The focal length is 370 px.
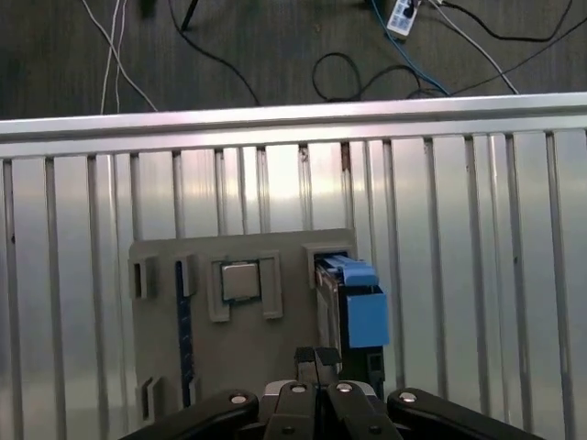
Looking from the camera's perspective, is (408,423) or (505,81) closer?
(408,423)

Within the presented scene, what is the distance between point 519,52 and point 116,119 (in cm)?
137.7

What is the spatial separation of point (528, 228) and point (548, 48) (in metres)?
1.247

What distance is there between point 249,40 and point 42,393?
1.155m

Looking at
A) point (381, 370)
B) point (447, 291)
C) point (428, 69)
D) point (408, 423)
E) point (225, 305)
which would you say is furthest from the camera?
point (428, 69)

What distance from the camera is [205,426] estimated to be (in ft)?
0.313

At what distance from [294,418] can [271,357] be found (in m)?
0.247

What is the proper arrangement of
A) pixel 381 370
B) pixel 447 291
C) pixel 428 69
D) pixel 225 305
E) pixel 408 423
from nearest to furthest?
1. pixel 408 423
2. pixel 381 370
3. pixel 225 305
4. pixel 447 291
5. pixel 428 69

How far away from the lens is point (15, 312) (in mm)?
338

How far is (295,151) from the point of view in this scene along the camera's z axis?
0.346 metres

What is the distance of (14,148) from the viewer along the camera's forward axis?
34.0 centimetres

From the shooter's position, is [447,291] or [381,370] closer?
[381,370]

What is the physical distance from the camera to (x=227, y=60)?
1196 millimetres

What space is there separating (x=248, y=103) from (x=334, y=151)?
0.929 meters

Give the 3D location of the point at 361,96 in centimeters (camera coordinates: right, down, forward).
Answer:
(23.4, -42.2, 120.3)

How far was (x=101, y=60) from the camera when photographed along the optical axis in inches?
47.04

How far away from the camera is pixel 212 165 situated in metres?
0.344

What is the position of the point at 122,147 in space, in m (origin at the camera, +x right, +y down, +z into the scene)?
(-0.159, -0.073, 0.341)

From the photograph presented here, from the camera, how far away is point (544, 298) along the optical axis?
34.6 cm

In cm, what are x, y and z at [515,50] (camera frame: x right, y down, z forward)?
(76.0, -58.9, 122.2)

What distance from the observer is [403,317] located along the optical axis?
0.342 metres

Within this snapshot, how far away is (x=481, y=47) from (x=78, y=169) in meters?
1.332

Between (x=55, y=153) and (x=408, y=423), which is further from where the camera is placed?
(x=55, y=153)
